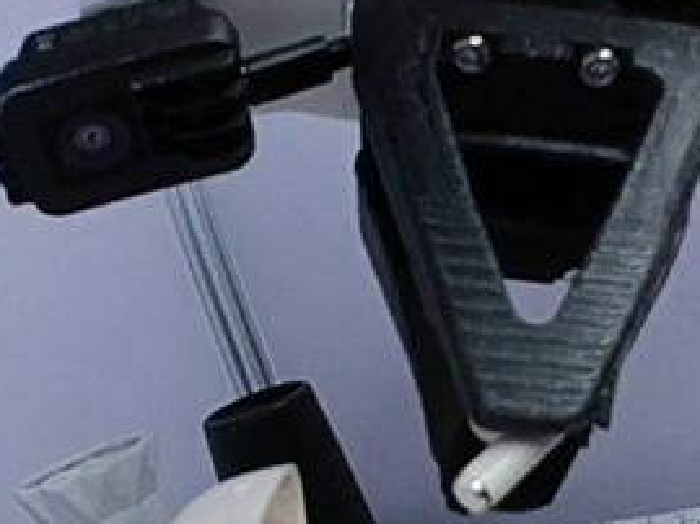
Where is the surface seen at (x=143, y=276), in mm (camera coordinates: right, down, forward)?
(-193, 11, 816)

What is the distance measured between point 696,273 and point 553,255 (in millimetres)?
547

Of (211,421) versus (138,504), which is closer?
(138,504)

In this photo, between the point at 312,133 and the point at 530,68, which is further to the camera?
the point at 312,133

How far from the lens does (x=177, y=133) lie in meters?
0.174

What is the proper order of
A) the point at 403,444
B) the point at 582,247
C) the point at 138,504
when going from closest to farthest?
the point at 582,247 < the point at 138,504 < the point at 403,444

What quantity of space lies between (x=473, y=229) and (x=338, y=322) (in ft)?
2.354

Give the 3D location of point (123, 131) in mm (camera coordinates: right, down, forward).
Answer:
(-45, -27, 171)

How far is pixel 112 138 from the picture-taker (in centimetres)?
17.2

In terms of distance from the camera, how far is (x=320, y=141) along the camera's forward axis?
31.83 inches

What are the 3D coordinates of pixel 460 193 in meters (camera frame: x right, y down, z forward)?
(0.016, -0.010, 0.129)

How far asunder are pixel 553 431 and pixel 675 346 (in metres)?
0.611

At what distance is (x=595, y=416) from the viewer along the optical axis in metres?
0.114

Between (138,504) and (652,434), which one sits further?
(652,434)

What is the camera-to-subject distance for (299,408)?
0.522 m

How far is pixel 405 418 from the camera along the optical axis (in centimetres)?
82.5

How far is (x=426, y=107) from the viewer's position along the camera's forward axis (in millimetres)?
137

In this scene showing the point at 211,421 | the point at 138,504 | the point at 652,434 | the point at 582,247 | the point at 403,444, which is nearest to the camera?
the point at 582,247

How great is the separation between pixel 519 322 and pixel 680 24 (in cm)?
6.4

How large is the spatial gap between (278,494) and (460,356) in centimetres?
3.2

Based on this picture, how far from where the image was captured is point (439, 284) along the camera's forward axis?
12.2cm

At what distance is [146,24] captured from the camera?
6.67 inches

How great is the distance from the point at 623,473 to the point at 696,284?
177 mm
